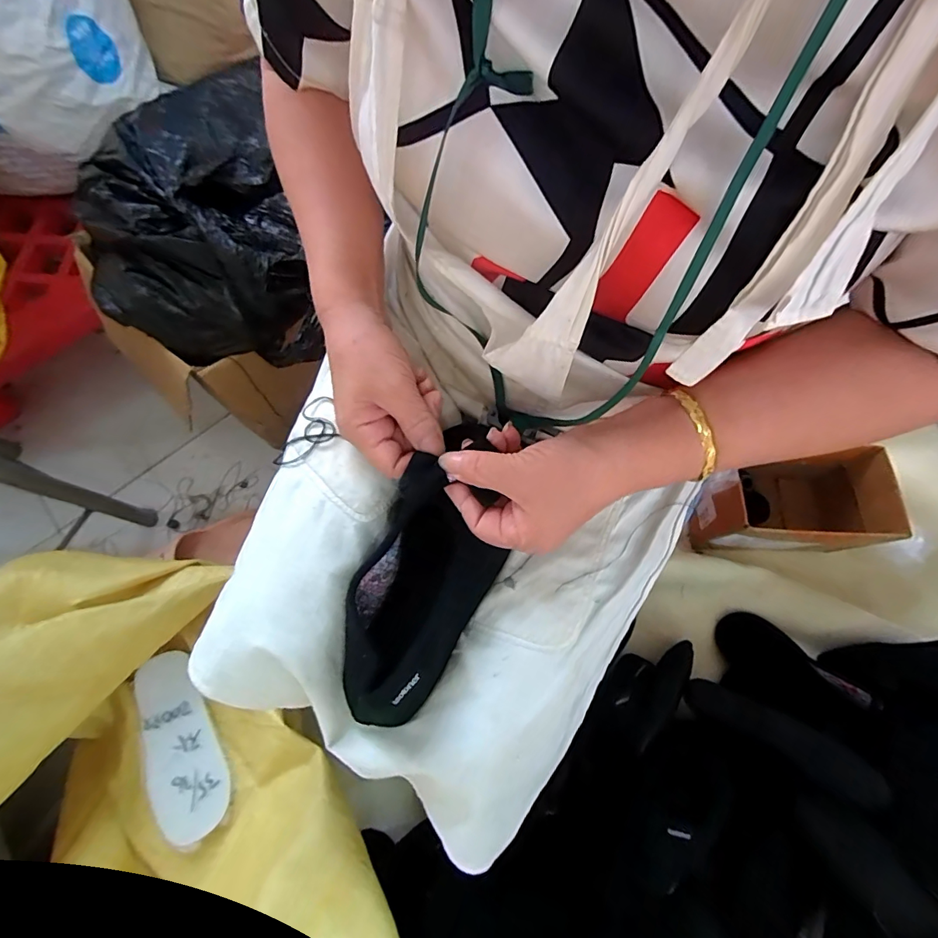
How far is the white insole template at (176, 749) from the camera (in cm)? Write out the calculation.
Edge pixels: (147, 660), (206, 836)
Physical size parallel to the image plane ~ 21.0 cm
Apparent size = sqrt((206 - 147)**2 + (836 - 660)**2) = 186 px
Focal length ~ 460 px
Depth = focal length * physical size / apparent size = 460 * 21.0 / 186 = 51.9 cm
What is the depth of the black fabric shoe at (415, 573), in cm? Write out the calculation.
Edge pixels: (458, 510), (354, 719)
Physical size parallel to the image plane ~ 16.5 cm
Apparent size = sqrt((458 - 354)**2 + (719 - 510)**2) = 233 px
Depth = focal length * physical size / apparent size = 460 * 16.5 / 233 = 32.6 cm
